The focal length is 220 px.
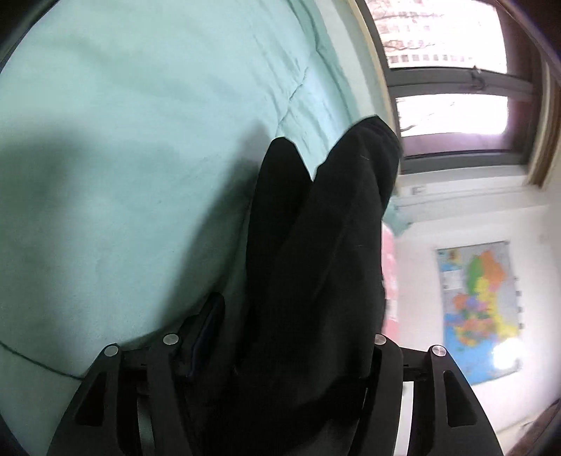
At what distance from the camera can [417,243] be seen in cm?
116.5

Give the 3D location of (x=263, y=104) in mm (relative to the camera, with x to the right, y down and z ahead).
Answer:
(-14, -140, 192)

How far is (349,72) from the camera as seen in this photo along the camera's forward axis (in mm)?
619

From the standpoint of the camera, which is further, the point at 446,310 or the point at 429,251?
the point at 429,251

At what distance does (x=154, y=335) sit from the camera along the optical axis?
0.285 ft

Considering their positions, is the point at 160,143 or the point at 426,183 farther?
the point at 426,183

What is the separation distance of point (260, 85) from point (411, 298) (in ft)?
4.129

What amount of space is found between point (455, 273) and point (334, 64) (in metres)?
1.226

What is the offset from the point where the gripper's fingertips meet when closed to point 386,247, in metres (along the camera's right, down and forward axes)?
(0.524, -0.001, 0.823)

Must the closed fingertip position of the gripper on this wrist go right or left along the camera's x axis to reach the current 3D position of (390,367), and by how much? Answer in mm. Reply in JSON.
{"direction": "right", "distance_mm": 38}

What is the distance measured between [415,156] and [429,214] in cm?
35.4

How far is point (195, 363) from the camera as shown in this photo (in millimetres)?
67

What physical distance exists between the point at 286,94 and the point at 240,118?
5.58 inches

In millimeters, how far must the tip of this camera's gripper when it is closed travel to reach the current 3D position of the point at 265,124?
164

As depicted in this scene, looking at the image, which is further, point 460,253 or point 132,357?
point 460,253

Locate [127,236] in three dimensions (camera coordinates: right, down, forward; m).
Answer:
(-0.065, -0.002, 0.077)

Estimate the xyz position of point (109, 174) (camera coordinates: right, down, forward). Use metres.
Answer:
(-0.071, -0.028, 0.068)

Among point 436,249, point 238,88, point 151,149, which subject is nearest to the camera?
point 151,149

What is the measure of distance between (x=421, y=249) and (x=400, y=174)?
1.572 feet

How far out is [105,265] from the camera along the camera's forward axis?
0.218 feet

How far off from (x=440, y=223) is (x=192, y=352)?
140.9 cm

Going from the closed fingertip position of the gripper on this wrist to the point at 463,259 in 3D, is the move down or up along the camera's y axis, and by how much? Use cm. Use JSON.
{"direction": "down", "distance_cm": 7.7}

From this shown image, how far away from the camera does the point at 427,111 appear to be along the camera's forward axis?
74.8 cm

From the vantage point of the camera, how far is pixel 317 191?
0.275 ft

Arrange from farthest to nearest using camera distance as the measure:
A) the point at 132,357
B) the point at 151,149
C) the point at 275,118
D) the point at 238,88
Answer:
the point at 275,118
the point at 238,88
the point at 151,149
the point at 132,357

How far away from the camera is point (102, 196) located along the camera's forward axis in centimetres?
6.6

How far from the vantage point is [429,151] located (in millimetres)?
954
